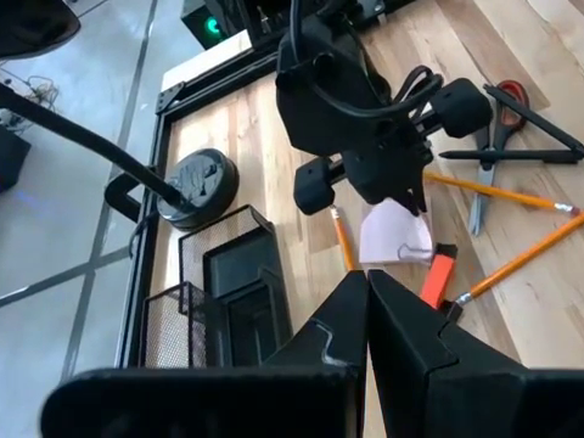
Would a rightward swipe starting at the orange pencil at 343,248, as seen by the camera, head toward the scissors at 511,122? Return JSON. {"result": "yes"}
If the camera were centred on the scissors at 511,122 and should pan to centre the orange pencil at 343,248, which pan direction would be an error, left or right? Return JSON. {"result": "right"}
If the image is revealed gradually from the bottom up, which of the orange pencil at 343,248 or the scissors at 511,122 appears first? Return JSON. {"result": "the orange pencil"}
